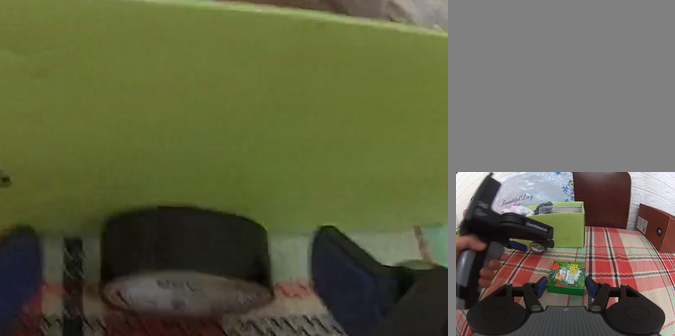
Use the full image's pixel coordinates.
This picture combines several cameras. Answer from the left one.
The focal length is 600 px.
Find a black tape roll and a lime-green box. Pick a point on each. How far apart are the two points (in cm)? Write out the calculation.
Black tape roll: pixel (184, 247), depth ≈ 13.9 cm
Lime-green box: pixel (104, 110), depth ≈ 12.2 cm
Gap in the image plane ≈ 3.7 cm
Depth gap = 13.9 - 12.2 = 1.7 cm
Total distance = √(gap in the image plane² + depth gap²) = √(3.7² + 1.7²) = 4.1 cm
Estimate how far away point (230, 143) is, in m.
0.134
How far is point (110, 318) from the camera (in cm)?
15.0
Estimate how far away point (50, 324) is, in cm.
14.4
